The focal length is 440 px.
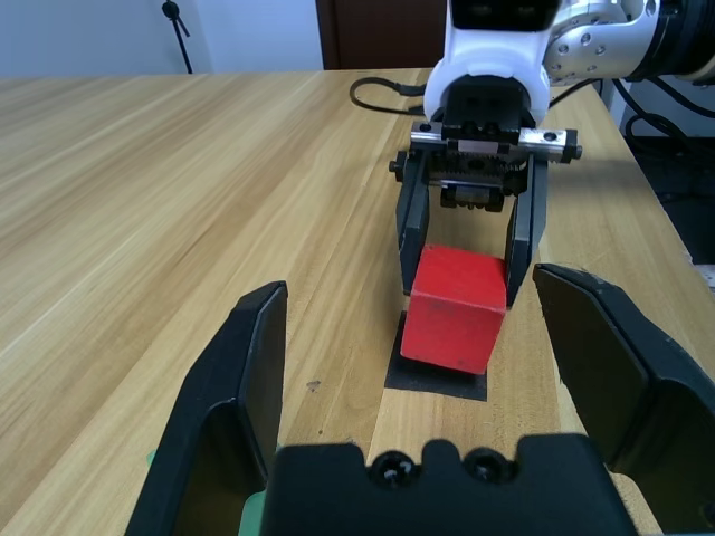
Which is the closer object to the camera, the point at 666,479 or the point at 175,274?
the point at 666,479

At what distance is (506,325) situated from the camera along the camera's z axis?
0.254m

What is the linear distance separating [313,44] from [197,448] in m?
2.042

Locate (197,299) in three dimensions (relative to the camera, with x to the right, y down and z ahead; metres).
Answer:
(-0.102, 0.018, 0.279)

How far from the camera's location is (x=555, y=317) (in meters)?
0.116

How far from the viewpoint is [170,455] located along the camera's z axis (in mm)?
70

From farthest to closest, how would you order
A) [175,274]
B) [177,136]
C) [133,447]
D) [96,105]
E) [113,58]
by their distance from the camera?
[113,58], [96,105], [177,136], [175,274], [133,447]

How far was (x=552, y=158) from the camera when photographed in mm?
228

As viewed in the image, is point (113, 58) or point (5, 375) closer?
point (5, 375)

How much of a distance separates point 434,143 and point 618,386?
0.584 ft

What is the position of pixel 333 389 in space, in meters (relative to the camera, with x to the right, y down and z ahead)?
(-0.013, 0.059, 0.221)

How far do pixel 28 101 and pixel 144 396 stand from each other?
26.51 inches

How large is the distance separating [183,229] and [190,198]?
0.052 meters

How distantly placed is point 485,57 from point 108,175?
1.238ft

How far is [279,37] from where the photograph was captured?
1846mm

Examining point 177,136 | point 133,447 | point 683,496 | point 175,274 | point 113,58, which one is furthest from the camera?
point 113,58

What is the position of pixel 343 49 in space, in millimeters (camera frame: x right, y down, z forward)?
(-62, -883, 1752)

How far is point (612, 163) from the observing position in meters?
0.383

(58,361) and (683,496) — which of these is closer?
(683,496)

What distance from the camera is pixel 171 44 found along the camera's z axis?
5.393ft

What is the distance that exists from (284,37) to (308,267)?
1.849 metres

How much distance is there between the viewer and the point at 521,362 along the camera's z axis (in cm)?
23.2

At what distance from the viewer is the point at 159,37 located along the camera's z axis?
1.572 m
